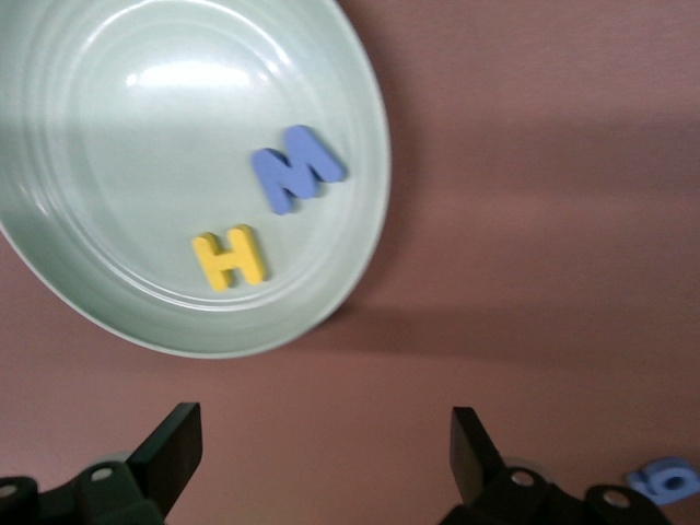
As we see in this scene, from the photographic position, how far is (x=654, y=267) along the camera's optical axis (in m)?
0.202

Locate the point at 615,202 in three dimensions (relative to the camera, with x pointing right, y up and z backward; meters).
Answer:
(0.120, 0.030, -0.193)

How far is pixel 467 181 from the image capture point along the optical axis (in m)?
0.199

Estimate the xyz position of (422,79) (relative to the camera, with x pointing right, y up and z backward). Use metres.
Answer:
(0.030, 0.082, -0.185)

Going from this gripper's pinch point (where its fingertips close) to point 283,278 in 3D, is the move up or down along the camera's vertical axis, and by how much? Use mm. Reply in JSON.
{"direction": "up", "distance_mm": 56}

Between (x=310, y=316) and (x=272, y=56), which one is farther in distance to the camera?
(x=310, y=316)

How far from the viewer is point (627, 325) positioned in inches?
8.46

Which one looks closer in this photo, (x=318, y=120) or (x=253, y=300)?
(x=318, y=120)

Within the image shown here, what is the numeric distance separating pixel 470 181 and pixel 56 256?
8.62 inches

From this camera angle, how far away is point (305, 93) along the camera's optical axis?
18.9 cm

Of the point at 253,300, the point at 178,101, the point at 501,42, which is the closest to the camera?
the point at 501,42

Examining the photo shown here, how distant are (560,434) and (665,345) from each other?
76 millimetres

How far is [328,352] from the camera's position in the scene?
0.809ft

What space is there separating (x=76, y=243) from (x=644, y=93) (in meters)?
0.285

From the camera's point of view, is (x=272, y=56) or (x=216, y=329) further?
(x=216, y=329)

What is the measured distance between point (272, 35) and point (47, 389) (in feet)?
0.916

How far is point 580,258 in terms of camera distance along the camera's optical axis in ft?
0.673

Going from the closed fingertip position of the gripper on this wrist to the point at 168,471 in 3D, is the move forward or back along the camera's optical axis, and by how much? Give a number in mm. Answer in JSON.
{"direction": "back", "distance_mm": 40}

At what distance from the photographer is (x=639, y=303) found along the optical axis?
0.687 ft

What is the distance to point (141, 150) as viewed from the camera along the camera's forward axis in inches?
8.30

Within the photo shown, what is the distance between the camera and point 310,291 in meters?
0.214

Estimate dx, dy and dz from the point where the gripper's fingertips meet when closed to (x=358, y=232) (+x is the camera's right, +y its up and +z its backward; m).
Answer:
(0.013, 0.078, -0.030)

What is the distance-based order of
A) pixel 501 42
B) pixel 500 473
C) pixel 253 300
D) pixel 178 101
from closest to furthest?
1. pixel 500 473
2. pixel 501 42
3. pixel 178 101
4. pixel 253 300

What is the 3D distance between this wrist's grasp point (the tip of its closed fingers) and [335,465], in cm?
13.5

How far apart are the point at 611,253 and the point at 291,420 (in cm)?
20.6

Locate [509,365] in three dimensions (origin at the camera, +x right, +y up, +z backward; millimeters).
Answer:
(86, -54, -233)

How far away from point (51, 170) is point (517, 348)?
0.262 metres
